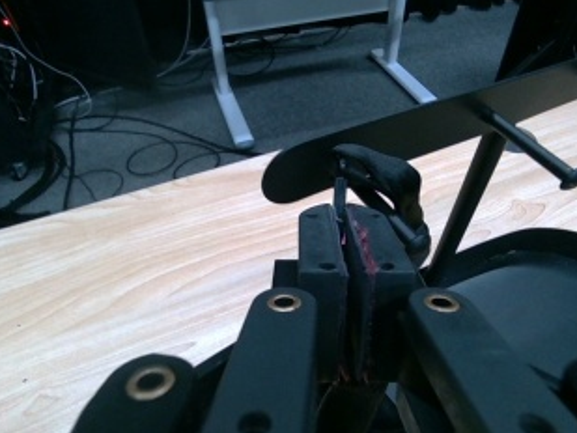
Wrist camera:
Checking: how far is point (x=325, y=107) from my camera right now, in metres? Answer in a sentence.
The range from the camera to point (x=325, y=107) is 1.563 m.
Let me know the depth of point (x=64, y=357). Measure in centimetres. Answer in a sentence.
Point (x=64, y=357) lies at roughly 28.8 cm from the camera.
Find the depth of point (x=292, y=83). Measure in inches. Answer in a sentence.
The z-distance from the camera to point (x=292, y=83) is 66.4 in.
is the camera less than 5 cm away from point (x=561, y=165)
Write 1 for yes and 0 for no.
0
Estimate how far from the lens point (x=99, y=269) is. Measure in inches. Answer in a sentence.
Along the camera's viewing axis, point (x=99, y=269) is 13.2 in out.
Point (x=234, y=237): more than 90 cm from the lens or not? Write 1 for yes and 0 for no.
0
